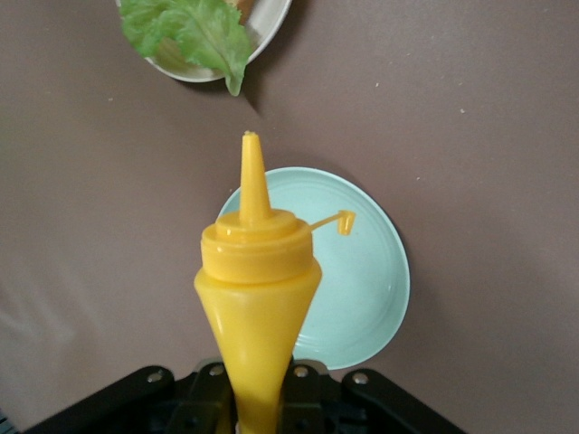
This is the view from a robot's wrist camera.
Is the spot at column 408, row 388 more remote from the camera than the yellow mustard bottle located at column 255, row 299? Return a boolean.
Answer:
true
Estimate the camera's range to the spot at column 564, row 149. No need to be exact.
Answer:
~10 inches
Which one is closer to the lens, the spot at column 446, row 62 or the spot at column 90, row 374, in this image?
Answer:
the spot at column 446, row 62
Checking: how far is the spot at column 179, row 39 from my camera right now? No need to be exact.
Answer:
~12 inches
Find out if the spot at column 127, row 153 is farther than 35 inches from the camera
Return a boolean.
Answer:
false
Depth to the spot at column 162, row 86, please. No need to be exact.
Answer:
~15 inches
